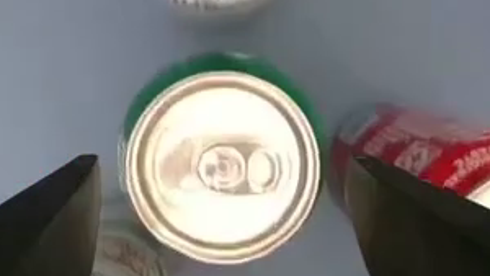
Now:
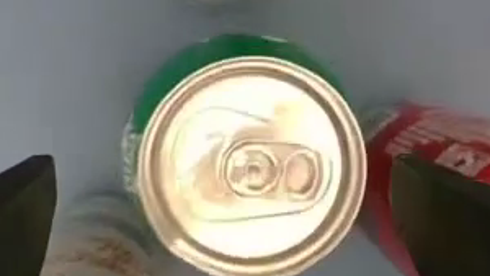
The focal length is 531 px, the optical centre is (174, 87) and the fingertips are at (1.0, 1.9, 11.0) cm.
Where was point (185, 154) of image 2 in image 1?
[165, 156]
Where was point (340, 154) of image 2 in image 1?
[298, 152]
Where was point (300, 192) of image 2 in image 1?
[264, 186]
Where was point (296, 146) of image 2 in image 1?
[258, 146]
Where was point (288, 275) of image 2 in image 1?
[256, 256]
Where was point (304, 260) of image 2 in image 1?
[271, 244]
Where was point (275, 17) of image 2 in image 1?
[255, 31]
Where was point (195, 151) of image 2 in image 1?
[173, 153]
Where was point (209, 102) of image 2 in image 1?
[183, 112]
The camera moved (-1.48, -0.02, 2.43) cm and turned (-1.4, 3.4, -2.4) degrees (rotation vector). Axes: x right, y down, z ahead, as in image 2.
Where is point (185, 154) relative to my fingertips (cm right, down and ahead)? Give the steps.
Match in image 1: (165, 156)
Lens distortion: small
With the camera's turn undone = (165, 156) rotated by (1.4, -3.4, 2.4) degrees = (131, 142)
Disparity in x = 131 - 185 = -54 px
Pixels from centre = 131 - 174 = -43 px
Depth = (focal length × move right - pixels from centre × move ahead) / disparity = (531 × (-1.48) - (-43) × 2.43) / (-54) = (-785.88 - (-104.49)) / (-54) = -681.39 / (-54) = 12.6 cm
Right of the camera = (x - centre x) × depth / focal length = (185 - 174) × 12.6 / 531 = 0.3 cm
Down from the camera = (y - centre y) × depth / focal length = (154 - 87) × 12.6 / 531 = 1.6 cm
Offset = (right, down, depth) - fingertips = (0.3, 1.6, 12.6) - (1.0, 1.9, 11.0) = (-0.7, -0.3, 1.6) cm
Between the fingers? no
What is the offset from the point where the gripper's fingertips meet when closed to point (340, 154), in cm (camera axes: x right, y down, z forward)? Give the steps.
Match in image 1: (298, 152)
Lens distortion: small
With the camera's turn undone = (298, 152) rotated by (1.4, -3.4, 2.4) degrees = (262, 143)
Disparity in x = 262 - 340 = -78 px
Pixels from centre = 262 - 174 = 88 px
Depth = (focal length × move right - pixels from centre × move ahead) / disparity = (531 × (-1.48) - 88 × 2.43) / (-78) = (-785.88 - 213.84) / (-78) = -999.72 / (-78) = 12.8 cm
Right of the camera = (x - centre x) × depth / focal length = (340 - 174) × 12.8 / 531 = 4.0 cm
Down from the camera = (y - centre y) × depth / focal length = (154 - 87) × 12.8 / 531 = 1.6 cm
Offset = (right, down, depth) - fingertips = (4.0, 1.6, 12.8) - (1.0, 1.9, 11.0) = (3.0, -0.3, 1.8) cm
Between the fingers? no
